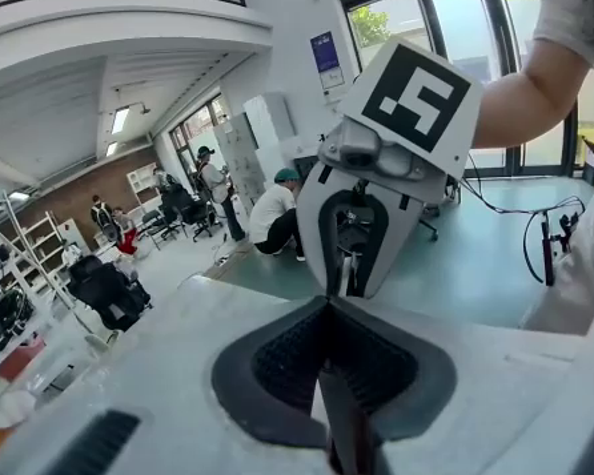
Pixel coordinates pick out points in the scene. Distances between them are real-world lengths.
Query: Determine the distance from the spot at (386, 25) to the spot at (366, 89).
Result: 2.96 m.
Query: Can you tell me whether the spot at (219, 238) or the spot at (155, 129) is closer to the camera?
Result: The spot at (219, 238).
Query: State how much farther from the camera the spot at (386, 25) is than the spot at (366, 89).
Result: 1.34 m.
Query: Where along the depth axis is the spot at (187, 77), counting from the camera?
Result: 2.76 m.
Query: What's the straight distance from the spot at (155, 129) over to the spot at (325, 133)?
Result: 5.64 m.
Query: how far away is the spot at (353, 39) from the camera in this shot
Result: 1.68 m.
